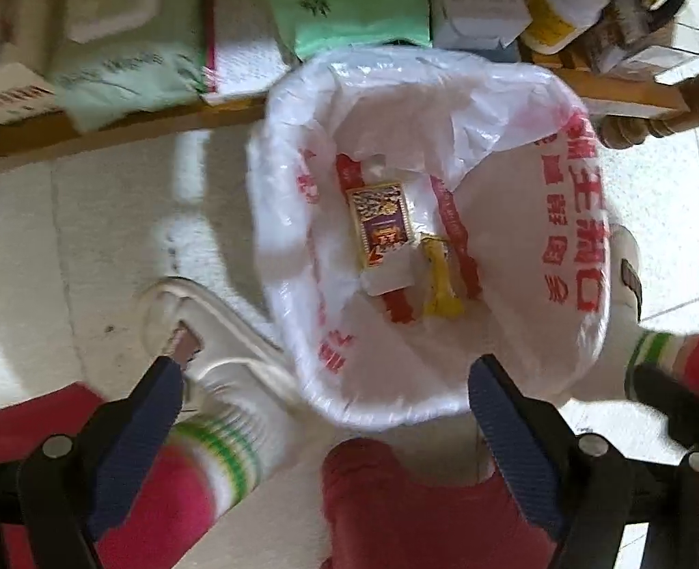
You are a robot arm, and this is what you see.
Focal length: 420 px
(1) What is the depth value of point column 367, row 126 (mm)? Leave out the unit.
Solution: 302
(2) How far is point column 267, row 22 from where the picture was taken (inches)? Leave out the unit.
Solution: 9.8
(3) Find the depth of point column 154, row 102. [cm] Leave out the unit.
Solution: 24.2
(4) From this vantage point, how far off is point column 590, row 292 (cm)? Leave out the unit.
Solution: 27.4
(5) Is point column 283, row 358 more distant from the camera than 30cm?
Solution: yep
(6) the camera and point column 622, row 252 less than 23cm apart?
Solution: nope
